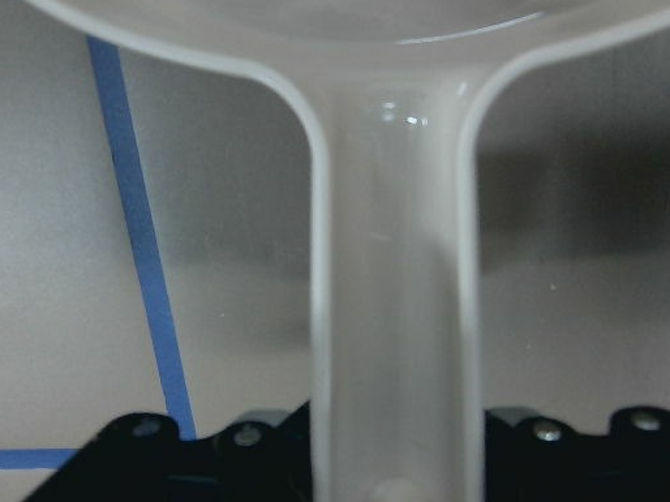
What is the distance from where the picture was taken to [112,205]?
211 mm

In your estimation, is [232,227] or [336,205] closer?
[336,205]

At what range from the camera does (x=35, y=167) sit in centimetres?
20.9

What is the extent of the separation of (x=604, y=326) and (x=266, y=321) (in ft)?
0.382

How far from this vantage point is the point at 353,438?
0.469ft

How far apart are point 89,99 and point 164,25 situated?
38 millimetres

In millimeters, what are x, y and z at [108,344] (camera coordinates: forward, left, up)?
(229, 84, -35)

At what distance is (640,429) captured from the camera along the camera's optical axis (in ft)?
0.369

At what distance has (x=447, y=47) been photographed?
0.176 meters

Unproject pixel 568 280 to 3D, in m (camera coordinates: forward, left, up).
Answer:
(0.203, -0.078, -0.010)

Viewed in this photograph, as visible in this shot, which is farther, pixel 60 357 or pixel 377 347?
pixel 60 357

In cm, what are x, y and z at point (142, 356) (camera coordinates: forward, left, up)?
(22.9, 7.2, -3.9)

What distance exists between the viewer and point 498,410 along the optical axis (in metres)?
0.133

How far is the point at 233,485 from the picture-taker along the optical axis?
106 mm

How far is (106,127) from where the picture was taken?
0.202 meters

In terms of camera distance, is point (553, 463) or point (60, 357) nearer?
point (553, 463)

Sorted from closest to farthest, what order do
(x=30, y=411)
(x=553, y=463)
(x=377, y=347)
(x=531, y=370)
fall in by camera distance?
(x=553, y=463) < (x=377, y=347) < (x=531, y=370) < (x=30, y=411)

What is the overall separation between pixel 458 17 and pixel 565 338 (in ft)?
0.369

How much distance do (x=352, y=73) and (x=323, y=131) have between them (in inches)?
0.85

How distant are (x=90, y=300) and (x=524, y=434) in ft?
0.540

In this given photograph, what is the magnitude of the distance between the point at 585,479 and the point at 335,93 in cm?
10.3

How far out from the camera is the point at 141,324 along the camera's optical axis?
0.737 feet

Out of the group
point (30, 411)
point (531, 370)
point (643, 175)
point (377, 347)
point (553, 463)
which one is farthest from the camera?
point (30, 411)
